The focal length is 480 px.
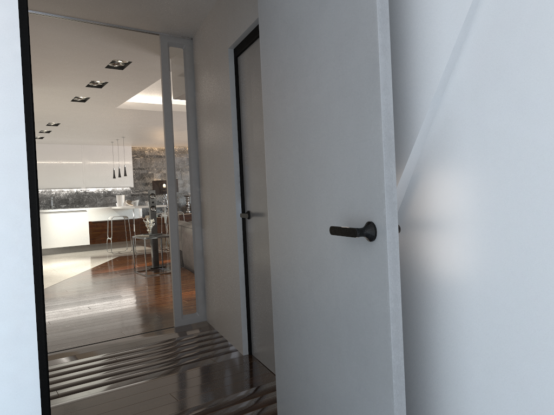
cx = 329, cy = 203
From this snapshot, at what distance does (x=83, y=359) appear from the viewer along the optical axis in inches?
131

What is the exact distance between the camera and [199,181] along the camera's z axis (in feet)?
13.8

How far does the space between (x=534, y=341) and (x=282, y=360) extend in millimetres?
1251

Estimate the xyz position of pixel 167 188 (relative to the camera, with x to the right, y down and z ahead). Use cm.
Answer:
(-137, -12, 404)

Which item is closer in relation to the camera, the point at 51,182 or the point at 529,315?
the point at 529,315

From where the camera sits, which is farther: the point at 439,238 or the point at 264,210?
the point at 264,210

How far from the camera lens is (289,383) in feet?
6.69

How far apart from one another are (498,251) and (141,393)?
7.58 feet

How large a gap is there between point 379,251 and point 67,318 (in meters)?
4.24

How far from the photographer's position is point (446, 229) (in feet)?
4.52

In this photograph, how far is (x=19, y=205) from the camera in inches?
60.6

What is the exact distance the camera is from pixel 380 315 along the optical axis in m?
1.39

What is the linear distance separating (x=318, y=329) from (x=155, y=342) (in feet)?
7.75

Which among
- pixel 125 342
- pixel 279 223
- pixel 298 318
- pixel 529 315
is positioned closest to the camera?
pixel 529 315

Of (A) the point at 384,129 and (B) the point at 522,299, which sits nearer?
(B) the point at 522,299

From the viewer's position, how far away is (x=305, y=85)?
69.0 inches

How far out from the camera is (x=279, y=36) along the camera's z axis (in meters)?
1.94

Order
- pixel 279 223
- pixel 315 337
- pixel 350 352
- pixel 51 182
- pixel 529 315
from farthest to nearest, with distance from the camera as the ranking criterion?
pixel 51 182
pixel 279 223
pixel 315 337
pixel 350 352
pixel 529 315

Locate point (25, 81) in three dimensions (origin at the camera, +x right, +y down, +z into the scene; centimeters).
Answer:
(-101, -40, 158)

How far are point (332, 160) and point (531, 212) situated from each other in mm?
690

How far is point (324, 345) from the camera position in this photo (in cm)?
172

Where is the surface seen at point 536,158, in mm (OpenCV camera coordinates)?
(477, -103, 1096)

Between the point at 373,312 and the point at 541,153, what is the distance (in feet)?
2.15
